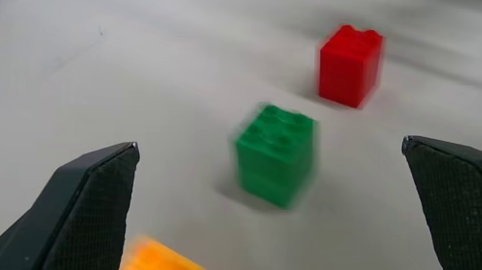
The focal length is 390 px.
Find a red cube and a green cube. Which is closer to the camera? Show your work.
Red cube: pixel (351, 64), depth ≈ 23.2 cm
Green cube: pixel (277, 153), depth ≈ 18.1 cm
Depths: 18.1 < 23.2
Closer: green cube
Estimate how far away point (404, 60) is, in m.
0.282
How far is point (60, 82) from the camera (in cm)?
31.4
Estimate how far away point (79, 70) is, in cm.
32.5
